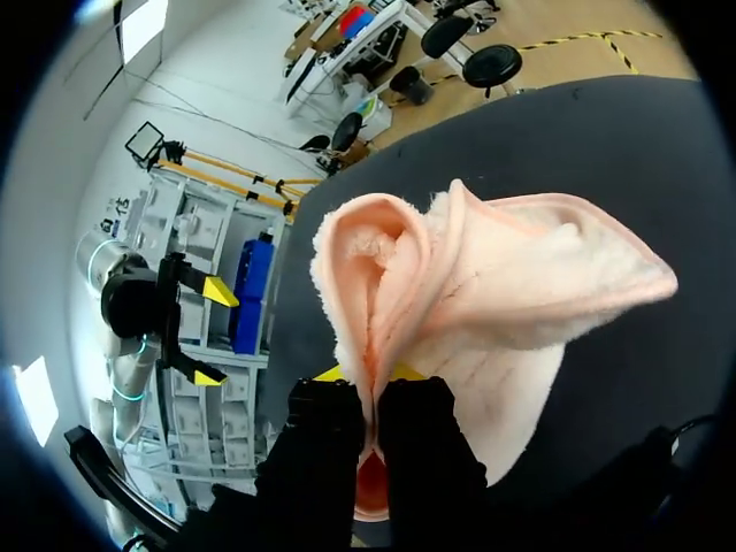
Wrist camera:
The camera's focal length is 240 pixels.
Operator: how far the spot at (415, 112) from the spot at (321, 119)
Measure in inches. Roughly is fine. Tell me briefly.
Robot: The distance separating the spot at (415, 112) and the spot at (321, 119) is roughly 43 inches.
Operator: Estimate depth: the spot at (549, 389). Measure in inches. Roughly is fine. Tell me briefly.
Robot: The z-distance from the camera to the spot at (549, 389) is 5 inches.
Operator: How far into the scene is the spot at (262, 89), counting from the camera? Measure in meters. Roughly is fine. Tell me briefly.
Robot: In this image, the depth of the spot at (262, 89) is roughly 1.75 meters.
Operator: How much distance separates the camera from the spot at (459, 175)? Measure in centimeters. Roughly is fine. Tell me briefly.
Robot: Measured from the camera, the spot at (459, 175) is 25 centimeters away.
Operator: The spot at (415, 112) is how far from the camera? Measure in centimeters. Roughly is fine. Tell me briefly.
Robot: The spot at (415, 112) sits 149 centimeters from the camera.
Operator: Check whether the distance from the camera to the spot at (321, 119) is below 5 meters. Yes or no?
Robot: Yes
